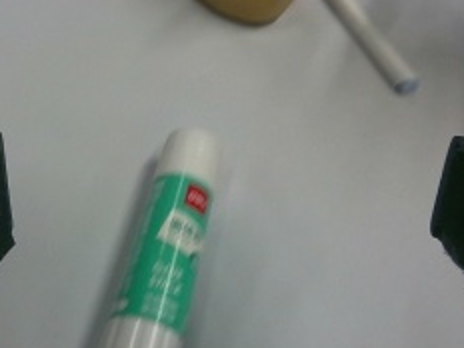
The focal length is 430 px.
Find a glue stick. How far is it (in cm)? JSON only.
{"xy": [147, 327], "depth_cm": 12.8}
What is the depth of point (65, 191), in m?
0.182
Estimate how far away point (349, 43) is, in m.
0.288
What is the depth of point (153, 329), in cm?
12.8
